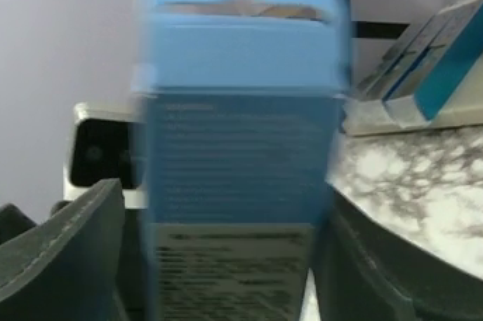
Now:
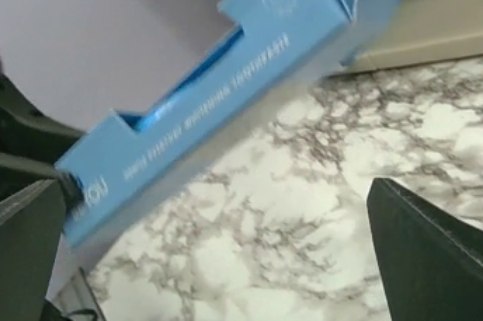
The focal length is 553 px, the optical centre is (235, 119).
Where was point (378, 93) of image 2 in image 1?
[463, 149]
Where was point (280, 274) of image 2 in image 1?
out of view
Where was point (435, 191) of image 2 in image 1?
out of view
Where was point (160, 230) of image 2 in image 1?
hidden
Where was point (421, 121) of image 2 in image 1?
out of view
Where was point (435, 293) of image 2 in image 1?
on the gripper
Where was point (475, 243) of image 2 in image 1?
on the gripper
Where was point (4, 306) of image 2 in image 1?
on the gripper
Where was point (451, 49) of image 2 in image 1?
out of view
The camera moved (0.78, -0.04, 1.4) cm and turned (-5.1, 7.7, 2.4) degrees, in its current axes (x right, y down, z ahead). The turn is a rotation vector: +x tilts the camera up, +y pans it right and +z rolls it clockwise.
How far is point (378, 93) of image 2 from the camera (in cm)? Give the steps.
Same point in image 1: (463, 149)
Lens distortion: small
Corrected for the turn = (463, 149) rotated by (5.1, -7.7, -2.4) degrees = (380, 92)
Parallax in x = 380 − 378 = 2 px, too small to triangulate
Estimated depth ≈ 59.9 cm
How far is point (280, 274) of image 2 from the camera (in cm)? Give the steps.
Same point in image 1: out of view, so can't triangulate
Estimated depth ≈ 50.2 cm
